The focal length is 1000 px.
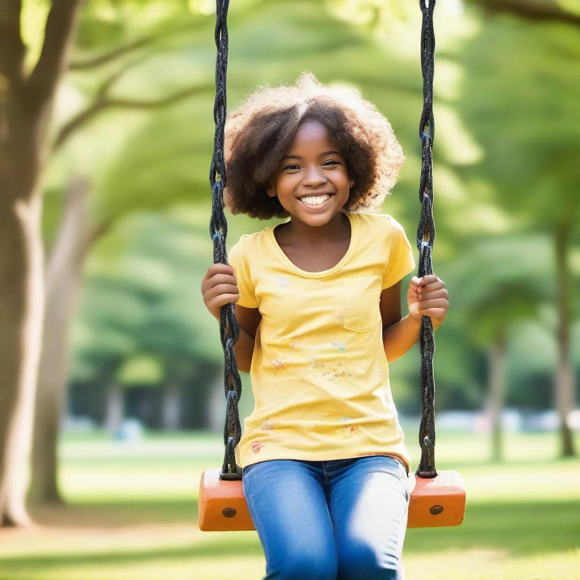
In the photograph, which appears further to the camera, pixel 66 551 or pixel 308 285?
pixel 66 551

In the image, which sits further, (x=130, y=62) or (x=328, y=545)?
(x=130, y=62)

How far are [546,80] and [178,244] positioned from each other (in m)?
16.4

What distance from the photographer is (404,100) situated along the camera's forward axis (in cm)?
1170

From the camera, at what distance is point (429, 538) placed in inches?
348

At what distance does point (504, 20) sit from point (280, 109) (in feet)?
36.4

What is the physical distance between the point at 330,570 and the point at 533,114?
1146 centimetres

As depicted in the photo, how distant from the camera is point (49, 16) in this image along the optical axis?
776 centimetres

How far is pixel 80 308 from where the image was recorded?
2928 cm

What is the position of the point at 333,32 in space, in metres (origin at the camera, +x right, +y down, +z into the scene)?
(0.53, -3.12, 12.10)

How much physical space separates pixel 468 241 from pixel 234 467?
1707 centimetres

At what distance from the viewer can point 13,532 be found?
927 centimetres

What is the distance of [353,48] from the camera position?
39.1 feet

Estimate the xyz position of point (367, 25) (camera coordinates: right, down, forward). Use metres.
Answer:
(0.70, -2.37, 8.99)

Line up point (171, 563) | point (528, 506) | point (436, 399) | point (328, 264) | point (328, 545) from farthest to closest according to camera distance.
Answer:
point (436, 399)
point (528, 506)
point (171, 563)
point (328, 264)
point (328, 545)

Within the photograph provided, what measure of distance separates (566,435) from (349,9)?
1214 centimetres

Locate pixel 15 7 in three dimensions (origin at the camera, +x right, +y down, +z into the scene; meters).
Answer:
(-2.16, -2.22, 7.86)

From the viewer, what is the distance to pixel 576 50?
11.8 meters

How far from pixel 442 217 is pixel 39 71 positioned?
24.9 ft

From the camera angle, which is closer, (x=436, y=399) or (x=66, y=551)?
(x=66, y=551)

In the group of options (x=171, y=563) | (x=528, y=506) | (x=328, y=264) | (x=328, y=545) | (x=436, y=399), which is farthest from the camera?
(x=436, y=399)

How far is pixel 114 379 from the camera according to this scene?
106 ft

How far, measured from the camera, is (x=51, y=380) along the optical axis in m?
12.6
